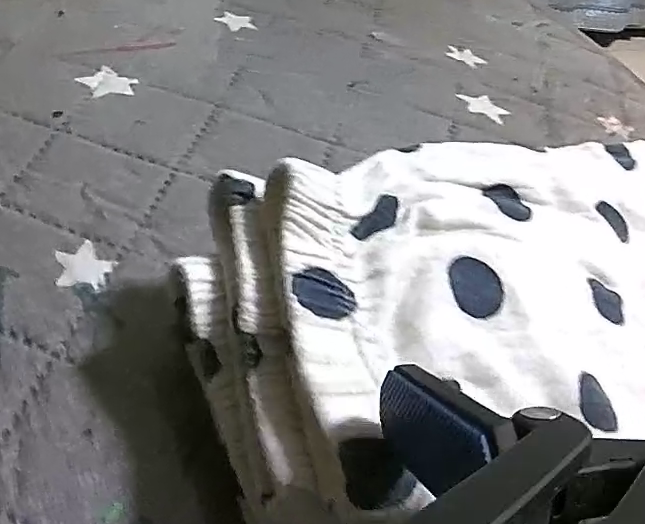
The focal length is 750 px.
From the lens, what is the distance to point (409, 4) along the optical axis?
48.0cm

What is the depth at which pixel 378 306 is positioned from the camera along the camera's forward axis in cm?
21.2

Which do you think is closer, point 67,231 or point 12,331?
point 12,331

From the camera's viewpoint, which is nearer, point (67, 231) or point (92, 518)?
point (92, 518)

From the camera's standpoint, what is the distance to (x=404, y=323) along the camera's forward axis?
0.697 ft

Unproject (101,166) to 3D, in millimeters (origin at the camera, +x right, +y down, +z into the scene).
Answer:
(-91, -39, 296)

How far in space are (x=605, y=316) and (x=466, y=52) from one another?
0.795 feet

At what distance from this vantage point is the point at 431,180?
25.8cm

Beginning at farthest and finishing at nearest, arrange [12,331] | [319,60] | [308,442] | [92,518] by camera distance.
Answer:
[319,60] > [12,331] > [92,518] > [308,442]

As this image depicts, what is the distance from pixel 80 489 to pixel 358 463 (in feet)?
0.287

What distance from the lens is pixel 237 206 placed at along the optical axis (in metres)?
0.224

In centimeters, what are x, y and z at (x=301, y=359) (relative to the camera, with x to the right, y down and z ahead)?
(-0.5, 2.4, 18.1)

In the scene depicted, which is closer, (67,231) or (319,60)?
(67,231)

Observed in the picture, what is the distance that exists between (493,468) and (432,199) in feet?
0.542

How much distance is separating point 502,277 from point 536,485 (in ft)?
0.511

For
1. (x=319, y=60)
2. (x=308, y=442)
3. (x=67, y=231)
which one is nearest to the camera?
(x=308, y=442)

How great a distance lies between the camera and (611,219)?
29.7 cm

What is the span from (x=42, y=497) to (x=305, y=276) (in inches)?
3.79

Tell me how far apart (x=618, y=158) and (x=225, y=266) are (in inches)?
8.25

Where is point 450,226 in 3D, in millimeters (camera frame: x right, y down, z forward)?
(43, -11, 245)

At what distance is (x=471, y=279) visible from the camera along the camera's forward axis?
23.3 cm

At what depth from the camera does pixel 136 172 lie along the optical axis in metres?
0.300

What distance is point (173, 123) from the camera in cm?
32.8
